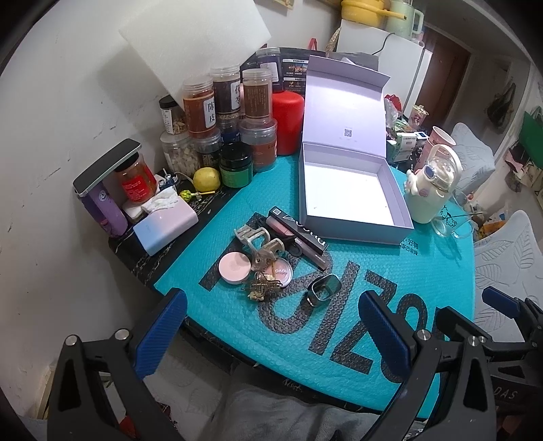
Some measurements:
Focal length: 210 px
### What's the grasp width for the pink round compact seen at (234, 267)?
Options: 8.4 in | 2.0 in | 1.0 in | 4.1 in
2.0 in

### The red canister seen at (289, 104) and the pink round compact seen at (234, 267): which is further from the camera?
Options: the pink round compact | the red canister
the red canister

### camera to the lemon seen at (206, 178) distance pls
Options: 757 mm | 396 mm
396 mm

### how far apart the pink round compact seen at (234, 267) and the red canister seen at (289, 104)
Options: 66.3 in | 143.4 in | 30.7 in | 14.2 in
14.2 in

